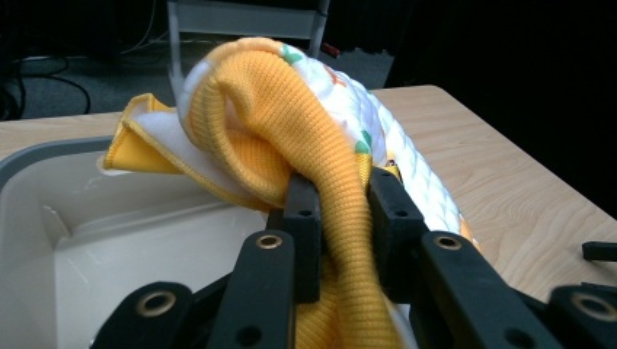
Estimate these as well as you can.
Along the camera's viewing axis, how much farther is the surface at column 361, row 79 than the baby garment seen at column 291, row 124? 2.036 metres
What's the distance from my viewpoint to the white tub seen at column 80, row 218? 0.262 metres
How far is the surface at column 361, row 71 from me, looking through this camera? 2.214 metres
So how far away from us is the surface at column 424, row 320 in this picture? 0.070 metres
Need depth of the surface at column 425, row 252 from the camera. 0.068 metres
